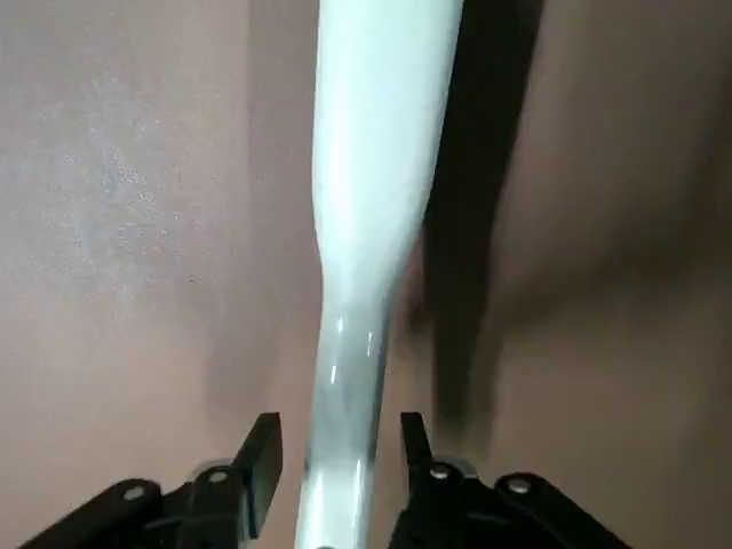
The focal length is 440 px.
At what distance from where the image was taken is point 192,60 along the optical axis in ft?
0.572

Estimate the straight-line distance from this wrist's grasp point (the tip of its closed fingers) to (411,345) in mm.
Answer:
66

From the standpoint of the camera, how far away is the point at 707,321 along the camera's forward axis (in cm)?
20.0

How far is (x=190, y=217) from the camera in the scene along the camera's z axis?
0.195 metres

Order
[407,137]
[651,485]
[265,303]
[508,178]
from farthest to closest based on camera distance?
[651,485], [265,303], [508,178], [407,137]

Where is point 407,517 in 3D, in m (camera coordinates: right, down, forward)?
(0.008, 0.046, 0.084)

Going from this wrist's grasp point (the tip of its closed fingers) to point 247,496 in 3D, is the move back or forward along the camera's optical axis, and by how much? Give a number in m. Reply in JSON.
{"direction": "back", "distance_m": 0.045}

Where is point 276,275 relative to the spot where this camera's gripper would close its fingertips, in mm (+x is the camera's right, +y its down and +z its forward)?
(-33, -55, 47)

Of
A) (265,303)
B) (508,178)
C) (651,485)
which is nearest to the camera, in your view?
(508,178)

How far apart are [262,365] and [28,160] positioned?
0.137m

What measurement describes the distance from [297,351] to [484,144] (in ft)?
0.414

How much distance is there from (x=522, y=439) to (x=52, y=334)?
242 mm

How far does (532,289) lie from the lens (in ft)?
0.653

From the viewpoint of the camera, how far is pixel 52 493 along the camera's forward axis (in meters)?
0.252

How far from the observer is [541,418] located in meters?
0.221

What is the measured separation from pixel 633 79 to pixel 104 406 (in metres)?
0.287

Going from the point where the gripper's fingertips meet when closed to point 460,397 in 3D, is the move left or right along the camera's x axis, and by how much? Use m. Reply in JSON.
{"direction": "right", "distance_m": 0.054}

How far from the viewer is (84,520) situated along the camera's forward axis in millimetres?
92

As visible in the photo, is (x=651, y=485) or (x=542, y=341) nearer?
(x=542, y=341)

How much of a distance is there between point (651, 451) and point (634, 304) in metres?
0.084

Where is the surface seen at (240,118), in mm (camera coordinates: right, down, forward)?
(-52, -65, 181)

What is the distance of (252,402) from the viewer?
22.5 cm

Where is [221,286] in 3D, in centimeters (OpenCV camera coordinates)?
(-6.8, 0.5, 20.5)

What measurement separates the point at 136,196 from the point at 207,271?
0.044 m

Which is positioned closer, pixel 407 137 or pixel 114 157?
pixel 407 137

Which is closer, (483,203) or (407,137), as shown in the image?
(407,137)

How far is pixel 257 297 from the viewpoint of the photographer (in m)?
0.206
